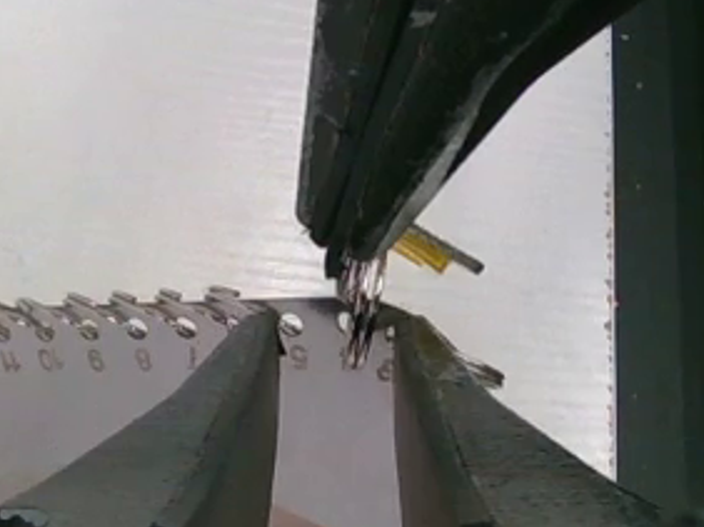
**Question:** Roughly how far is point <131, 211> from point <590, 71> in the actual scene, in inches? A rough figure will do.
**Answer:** 5

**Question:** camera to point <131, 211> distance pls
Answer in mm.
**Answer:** 254

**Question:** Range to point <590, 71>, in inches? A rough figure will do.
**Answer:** 11

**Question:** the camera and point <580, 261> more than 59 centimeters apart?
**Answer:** nope

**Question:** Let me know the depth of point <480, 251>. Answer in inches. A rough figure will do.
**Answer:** 10

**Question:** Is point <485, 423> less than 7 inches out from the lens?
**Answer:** yep

